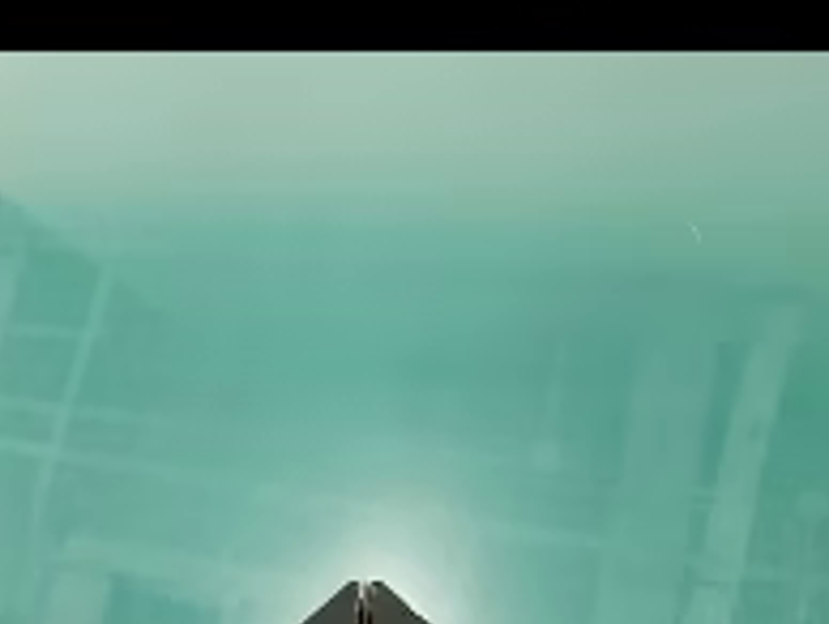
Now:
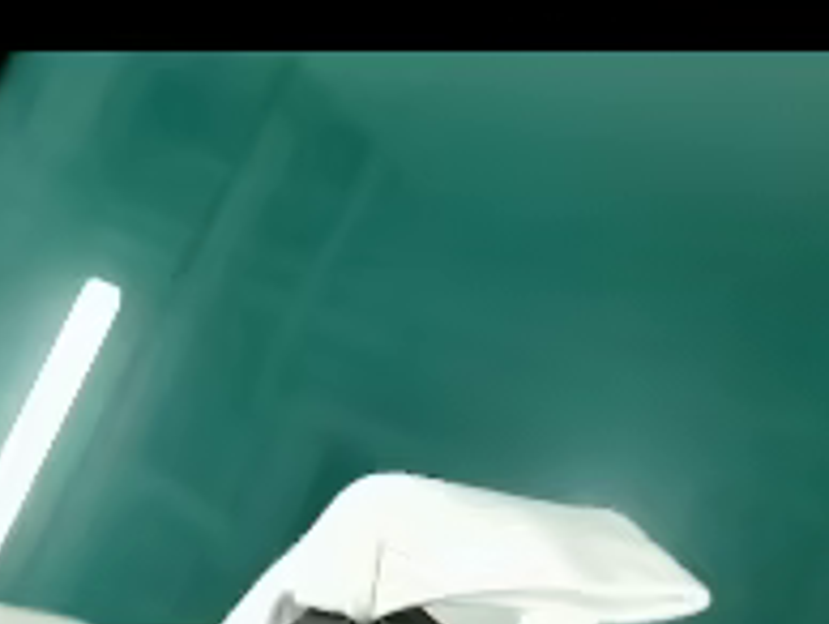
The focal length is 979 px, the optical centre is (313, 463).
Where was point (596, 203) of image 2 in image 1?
[236, 177]
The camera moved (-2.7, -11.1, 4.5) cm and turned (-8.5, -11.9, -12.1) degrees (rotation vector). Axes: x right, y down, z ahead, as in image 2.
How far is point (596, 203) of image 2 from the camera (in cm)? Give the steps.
Same point in image 1: (236, 177)
Lens distortion: small
Corrected for the turn = (236, 177) rotated by (8.5, 11.9, 12.1) degrees = (523, 18)
Disparity in y = 18 - 203 = -185 px
Pixels from centre = 18 - 463 = -445 px
Depth = (focal length · move down - pixels from centre · move ahead) / disparity = (979 · (-11.1) - (-445) · 4.5) / (-185) = (-10866.9 - (-2002.5)) / (-185) = -8864.4 / (-185) = 47.9 cm
